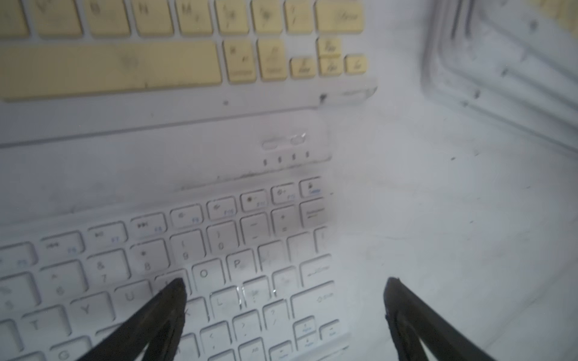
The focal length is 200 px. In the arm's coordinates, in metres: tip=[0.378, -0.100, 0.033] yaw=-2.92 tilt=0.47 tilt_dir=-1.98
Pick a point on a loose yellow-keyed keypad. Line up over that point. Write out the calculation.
Loose yellow-keyed keypad: at (125, 47)
Spot straight below the gripper: (274, 262)
Gap right in the picture: about -0.067 m
Gap up in the picture: about 0.104 m
Picture right, in the arm's axes = (cos(yaw), sin(yaw)) = (cos(-2.92), sin(-2.92)) = (-0.976, -0.220)
Picture up, in the arm's axes = (-sin(yaw), cos(yaw)) = (0.220, -0.976)
Move = gap right * picture right + gap up * picture up = -0.067 * (-0.976, -0.220) + 0.104 * (0.220, -0.976) = (0.088, -0.087) m
New position = tip + move = (0.378, -0.100) + (0.088, -0.087) = (0.466, -0.187) m
Distance to move = sqrt(0.088^2 + (-0.087)^2) = 0.124 m
Lined up before the move (within 0.02 m)? 0.124 >= 0.02, so no
